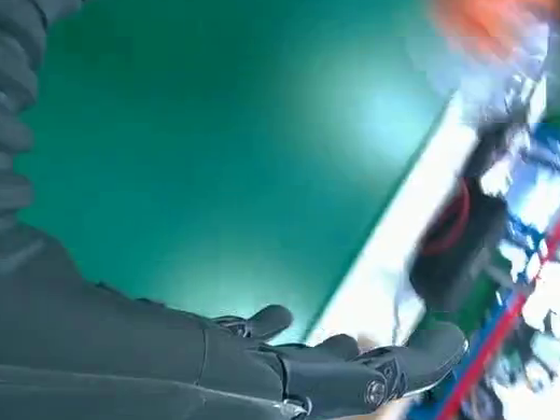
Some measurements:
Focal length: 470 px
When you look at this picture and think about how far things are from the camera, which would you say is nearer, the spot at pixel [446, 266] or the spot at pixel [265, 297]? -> spot at pixel [265, 297]
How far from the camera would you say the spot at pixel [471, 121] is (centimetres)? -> 79.4
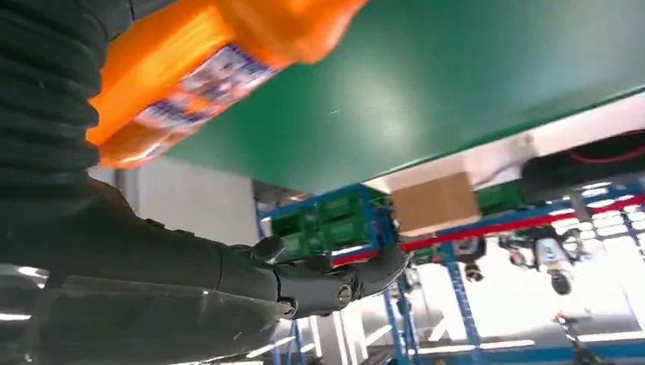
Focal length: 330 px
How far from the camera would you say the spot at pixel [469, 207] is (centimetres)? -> 85.1
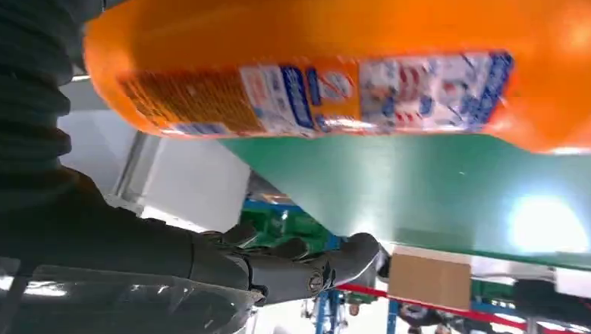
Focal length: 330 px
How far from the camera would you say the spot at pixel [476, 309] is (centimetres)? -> 215.0
